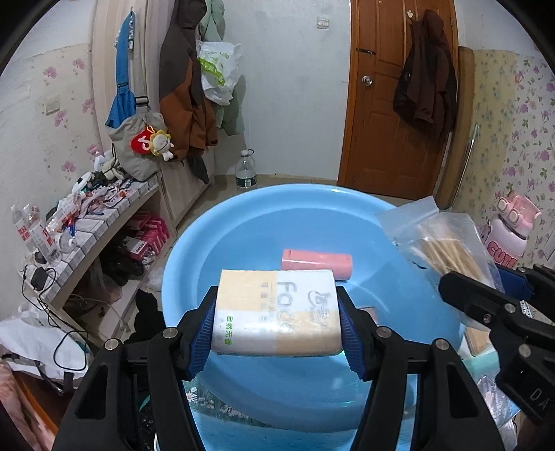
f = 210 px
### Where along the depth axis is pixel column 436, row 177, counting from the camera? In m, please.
The camera is 1.417 meters from pixel column 436, row 177.

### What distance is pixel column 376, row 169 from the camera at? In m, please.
Pixel column 376, row 169 sits about 1.490 meters away.

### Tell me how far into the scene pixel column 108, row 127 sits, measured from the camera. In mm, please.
Depth: 655 millimeters.

